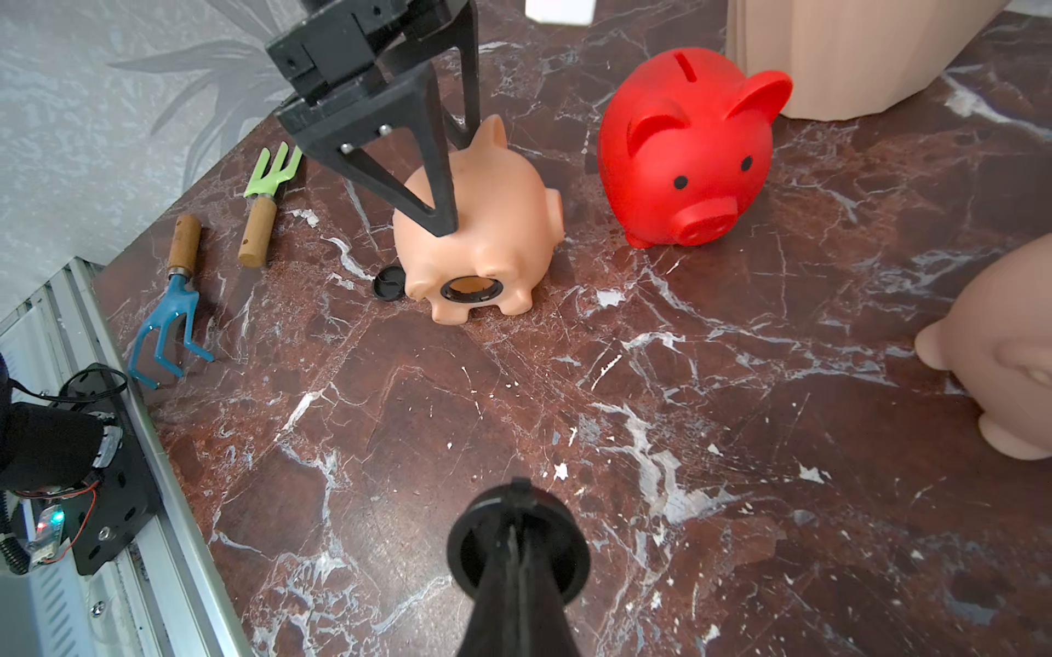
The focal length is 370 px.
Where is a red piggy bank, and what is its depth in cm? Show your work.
Position in the image: (689, 154)
Edge pixels: (600, 128), (767, 175)
Apparent size = sqrt((767 - 600)^2 + (175 - 128)^2) = 173 px
True size ≈ 10.5 cm
Depth = focal length * true size / apparent size = 370 * 10.5 / 173 = 22.5 cm
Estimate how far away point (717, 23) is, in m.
0.372
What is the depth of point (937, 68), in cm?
26.1
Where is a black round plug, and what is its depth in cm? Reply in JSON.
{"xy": [467, 553], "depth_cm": 9.5}
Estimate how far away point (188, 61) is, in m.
0.485
